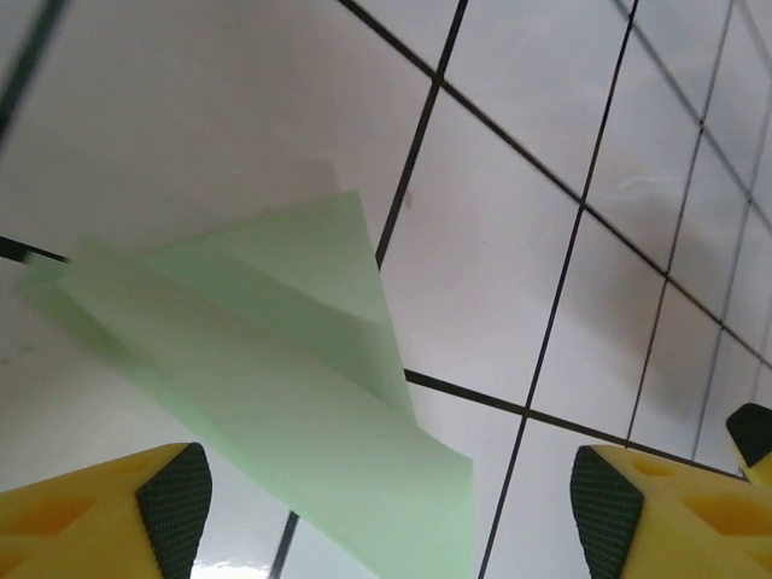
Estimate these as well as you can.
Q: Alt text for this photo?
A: A folded pale green sheet rests on white tiles with dark grout, between yellow gripper fingers.
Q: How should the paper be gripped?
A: Gently, without crushing its folds.
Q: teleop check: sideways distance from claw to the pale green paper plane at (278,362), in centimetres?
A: 3.2 centimetres to the left.
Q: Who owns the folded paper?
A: Can't tell from the photo.
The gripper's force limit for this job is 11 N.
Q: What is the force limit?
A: 11 N
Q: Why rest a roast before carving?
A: Resting helps the meat keep its juices when it is cut.
